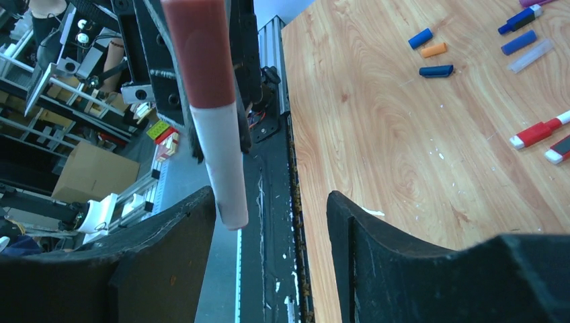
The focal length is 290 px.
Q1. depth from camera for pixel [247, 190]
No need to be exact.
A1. approximately 563 millimetres

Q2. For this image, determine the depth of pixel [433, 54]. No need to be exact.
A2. approximately 402 millimetres

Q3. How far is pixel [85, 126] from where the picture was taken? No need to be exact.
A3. approximately 4199 millimetres

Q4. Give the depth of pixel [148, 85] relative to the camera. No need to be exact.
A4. approximately 167 millimetres

